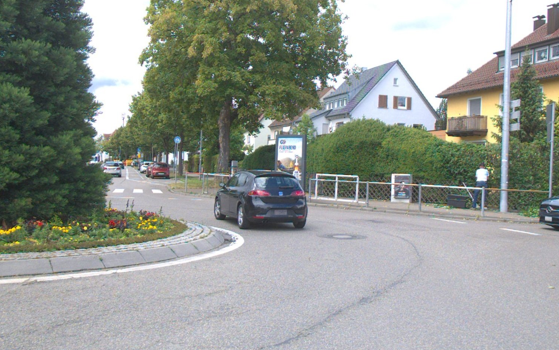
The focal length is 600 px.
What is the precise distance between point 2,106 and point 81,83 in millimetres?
3067

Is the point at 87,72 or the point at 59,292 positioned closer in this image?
the point at 59,292

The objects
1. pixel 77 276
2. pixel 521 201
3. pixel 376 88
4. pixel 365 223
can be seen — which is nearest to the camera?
pixel 77 276

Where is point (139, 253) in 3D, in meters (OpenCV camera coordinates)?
(-2.21, 1.17, 9.47)

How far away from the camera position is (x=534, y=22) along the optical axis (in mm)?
43388

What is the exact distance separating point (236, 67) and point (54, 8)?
1979 cm

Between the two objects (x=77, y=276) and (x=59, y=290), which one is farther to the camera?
(x=77, y=276)

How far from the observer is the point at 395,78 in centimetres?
6362

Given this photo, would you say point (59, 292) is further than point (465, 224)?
No

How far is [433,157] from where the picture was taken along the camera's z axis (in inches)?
966

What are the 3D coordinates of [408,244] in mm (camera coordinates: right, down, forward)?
(2721, 1396, 12882)

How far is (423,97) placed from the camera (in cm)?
6472

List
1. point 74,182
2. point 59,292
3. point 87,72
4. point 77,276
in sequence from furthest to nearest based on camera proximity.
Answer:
point 87,72 → point 74,182 → point 77,276 → point 59,292

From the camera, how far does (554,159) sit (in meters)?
22.5

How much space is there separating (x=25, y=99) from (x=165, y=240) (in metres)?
3.46

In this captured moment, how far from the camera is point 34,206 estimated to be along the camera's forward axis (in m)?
11.0

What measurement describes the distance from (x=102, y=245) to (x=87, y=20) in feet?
19.2

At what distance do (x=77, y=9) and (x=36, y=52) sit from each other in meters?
2.28

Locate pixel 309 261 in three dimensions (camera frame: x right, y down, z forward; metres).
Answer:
(0.49, 1.36, 10.08)

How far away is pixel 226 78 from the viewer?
30912 millimetres

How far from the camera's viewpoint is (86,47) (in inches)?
497

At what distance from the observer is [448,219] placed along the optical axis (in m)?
19.4

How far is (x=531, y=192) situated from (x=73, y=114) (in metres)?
17.4
